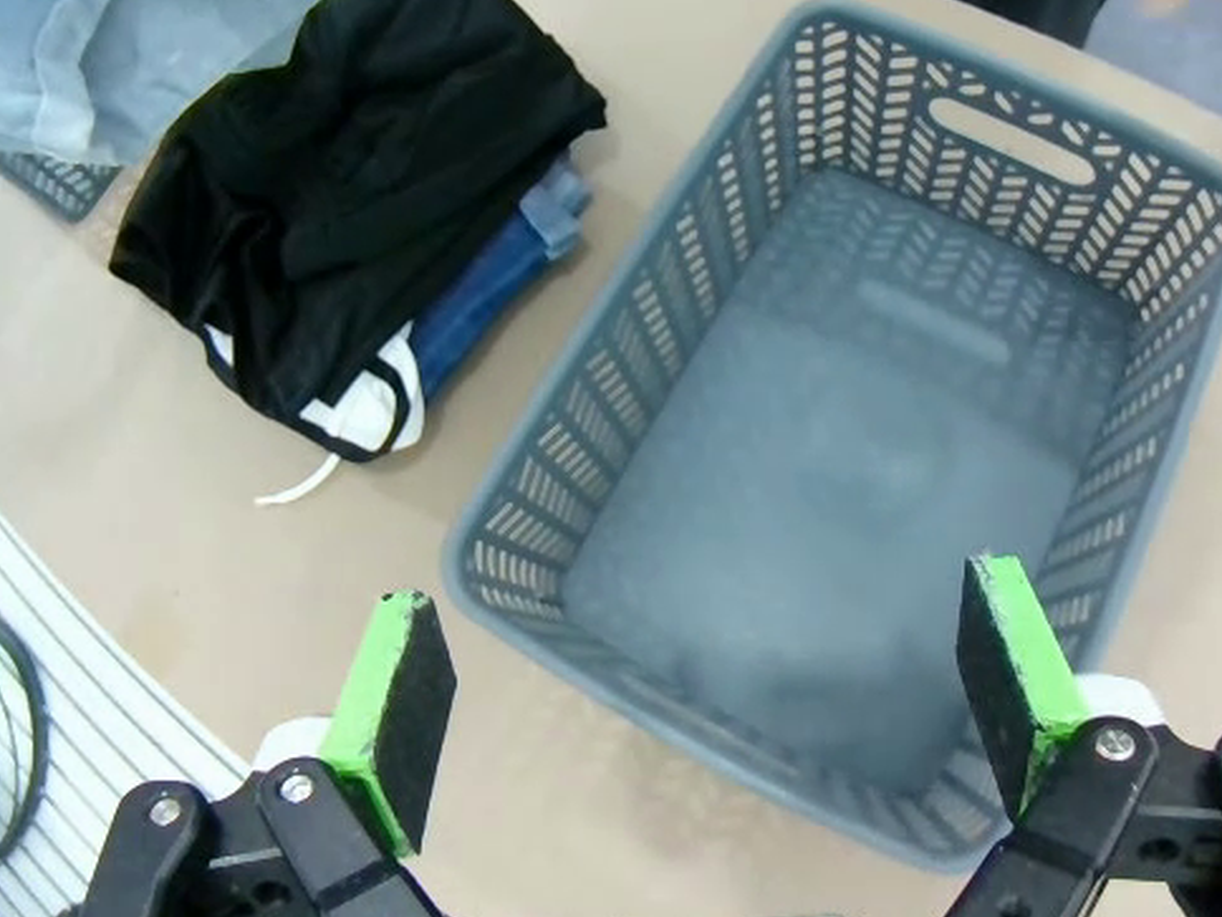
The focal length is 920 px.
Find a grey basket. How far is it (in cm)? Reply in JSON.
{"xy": [887, 352], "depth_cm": 46.1}
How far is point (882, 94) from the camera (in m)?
0.43
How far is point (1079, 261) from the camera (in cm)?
45.7
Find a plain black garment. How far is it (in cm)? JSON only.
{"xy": [321, 195], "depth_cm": 43.3}
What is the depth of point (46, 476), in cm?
46.2
